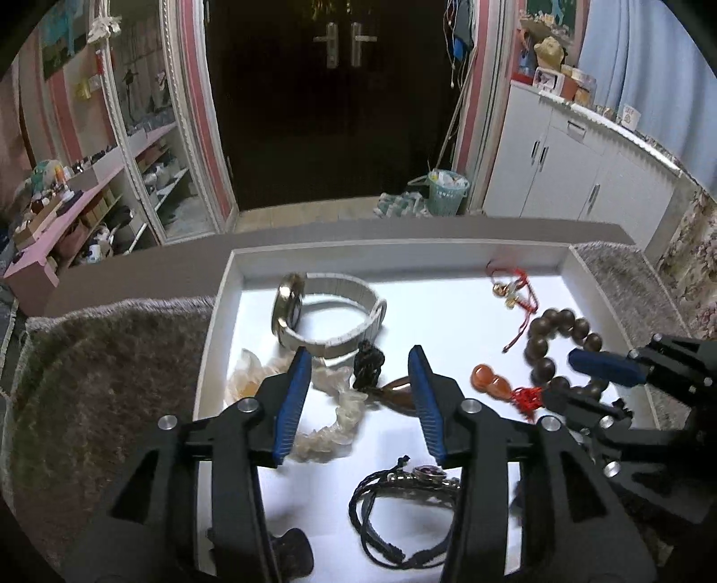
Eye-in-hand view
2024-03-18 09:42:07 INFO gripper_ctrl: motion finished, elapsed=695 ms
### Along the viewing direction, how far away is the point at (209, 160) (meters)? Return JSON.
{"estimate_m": 1.194}

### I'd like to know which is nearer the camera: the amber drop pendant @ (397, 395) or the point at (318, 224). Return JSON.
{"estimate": "amber drop pendant @ (397, 395)"}

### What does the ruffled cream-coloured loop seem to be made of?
Soft fabric

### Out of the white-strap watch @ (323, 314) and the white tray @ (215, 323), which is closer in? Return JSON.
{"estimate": "white tray"}

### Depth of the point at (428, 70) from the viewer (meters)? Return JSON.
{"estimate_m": 1.159}

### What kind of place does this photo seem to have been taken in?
It looks like a room in a home, with striped walls and a white cabinet.

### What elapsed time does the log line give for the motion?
695 ms

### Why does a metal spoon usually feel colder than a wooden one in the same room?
Metal conducts heat away from your hand faster than wood does.

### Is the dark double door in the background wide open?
No, it's closed

